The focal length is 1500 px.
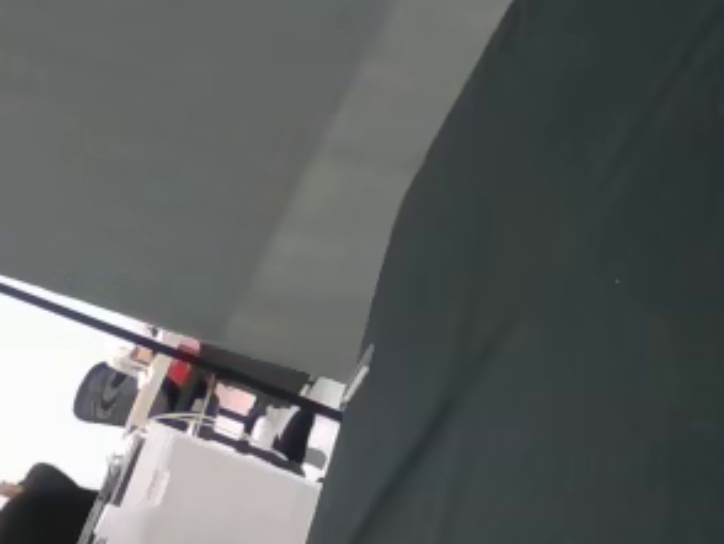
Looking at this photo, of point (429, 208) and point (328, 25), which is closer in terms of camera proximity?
point (429, 208)

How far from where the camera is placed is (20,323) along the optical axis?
6.680m

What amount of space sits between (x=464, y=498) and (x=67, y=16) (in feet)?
5.092

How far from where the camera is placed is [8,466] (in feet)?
21.483

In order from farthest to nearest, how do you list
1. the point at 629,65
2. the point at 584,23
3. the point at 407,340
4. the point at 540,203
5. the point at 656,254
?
the point at 407,340, the point at 584,23, the point at 540,203, the point at 629,65, the point at 656,254

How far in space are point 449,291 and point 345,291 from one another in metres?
1.614

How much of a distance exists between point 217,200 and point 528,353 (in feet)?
5.571

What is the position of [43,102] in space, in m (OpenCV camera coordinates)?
(-0.442, -0.237, 2.089)

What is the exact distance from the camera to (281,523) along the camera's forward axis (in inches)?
104.92

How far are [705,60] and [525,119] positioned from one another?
235 mm

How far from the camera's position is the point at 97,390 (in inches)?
231.43

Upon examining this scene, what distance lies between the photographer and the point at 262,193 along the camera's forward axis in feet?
7.121

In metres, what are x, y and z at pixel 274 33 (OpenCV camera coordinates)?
(-0.113, -0.311, 1.941)

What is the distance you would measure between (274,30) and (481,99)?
1.142 metres

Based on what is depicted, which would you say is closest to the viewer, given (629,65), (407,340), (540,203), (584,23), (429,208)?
(629,65)

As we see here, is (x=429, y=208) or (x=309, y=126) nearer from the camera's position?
(x=429, y=208)

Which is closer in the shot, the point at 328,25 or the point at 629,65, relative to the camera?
the point at 629,65

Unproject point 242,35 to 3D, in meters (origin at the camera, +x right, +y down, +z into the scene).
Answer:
(-0.156, -0.309, 1.952)

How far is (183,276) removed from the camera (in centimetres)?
233.2

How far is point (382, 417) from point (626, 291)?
12.28 inches

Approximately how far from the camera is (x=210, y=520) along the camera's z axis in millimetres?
2617

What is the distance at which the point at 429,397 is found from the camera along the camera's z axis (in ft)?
2.139

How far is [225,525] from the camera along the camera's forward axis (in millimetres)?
2624
